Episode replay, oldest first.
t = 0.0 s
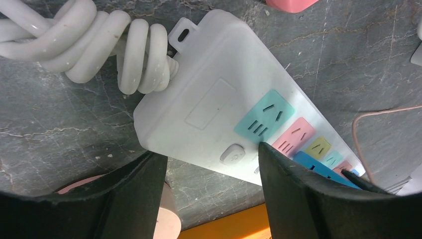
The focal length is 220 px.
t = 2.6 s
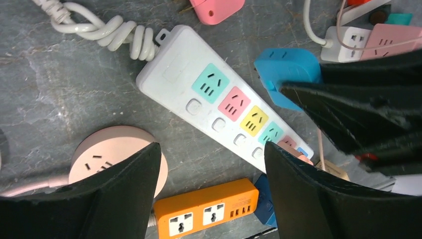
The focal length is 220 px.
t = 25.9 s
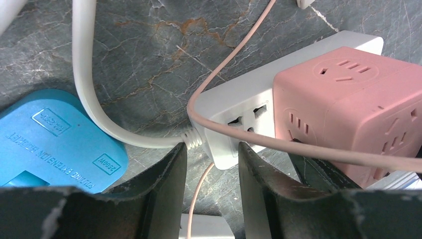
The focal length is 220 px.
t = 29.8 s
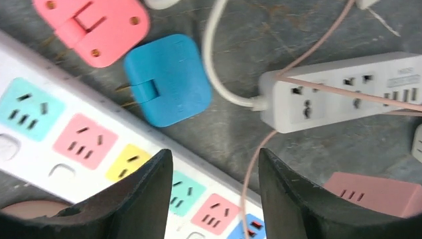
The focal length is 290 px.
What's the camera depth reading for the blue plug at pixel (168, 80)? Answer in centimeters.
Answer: roughly 22.2 centimetres
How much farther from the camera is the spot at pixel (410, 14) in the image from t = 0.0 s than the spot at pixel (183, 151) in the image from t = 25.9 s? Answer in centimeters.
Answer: 5.3 centimetres
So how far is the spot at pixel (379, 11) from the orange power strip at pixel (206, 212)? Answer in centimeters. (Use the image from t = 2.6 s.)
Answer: roughly 40.3 centimetres
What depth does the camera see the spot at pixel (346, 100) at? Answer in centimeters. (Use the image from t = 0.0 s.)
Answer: roughly 22.0 centimetres
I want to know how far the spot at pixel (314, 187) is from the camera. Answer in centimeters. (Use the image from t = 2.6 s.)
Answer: roughly 7.6 centimetres
